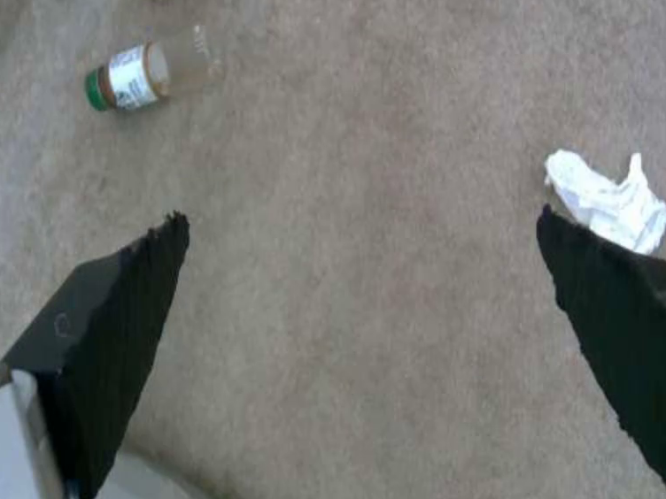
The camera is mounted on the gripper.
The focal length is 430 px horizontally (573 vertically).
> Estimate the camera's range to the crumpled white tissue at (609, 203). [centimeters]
Roughly 41 cm
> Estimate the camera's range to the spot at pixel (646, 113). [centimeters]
Roughly 43 cm
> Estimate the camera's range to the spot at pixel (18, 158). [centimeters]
Roughly 58 cm
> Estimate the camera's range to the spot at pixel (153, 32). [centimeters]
Roughly 57 cm
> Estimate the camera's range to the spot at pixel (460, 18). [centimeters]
Roughly 49 cm
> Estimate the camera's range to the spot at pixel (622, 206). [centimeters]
Roughly 41 cm
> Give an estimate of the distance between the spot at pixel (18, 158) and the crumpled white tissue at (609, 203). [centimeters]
Roughly 72 cm
